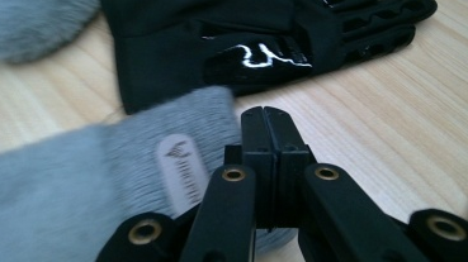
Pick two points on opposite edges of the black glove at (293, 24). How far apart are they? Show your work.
Real span ≈ 22.0 cm
Opposite edges: (115, 55), (435, 1)
Apparent span = sqrt((435 - 115)^2 + (55 - 1)^2) = 325 px
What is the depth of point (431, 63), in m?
0.183
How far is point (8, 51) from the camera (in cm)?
16.4
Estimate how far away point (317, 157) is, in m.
0.149
